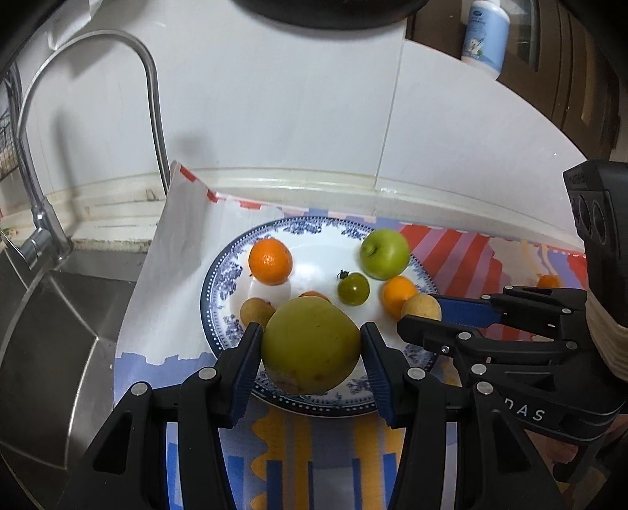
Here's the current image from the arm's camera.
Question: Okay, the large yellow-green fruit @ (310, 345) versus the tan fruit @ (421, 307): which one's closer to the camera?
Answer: Should be the large yellow-green fruit.

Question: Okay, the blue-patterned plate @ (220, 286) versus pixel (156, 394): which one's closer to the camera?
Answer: Should be pixel (156, 394).

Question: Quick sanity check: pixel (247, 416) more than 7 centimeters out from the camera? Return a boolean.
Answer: True

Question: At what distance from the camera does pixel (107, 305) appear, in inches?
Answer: That's 7.9 inches.

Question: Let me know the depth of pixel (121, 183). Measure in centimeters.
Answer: Somewhere near 26.2 centimeters.

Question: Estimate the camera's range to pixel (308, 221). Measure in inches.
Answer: Looks like 11.1 inches.

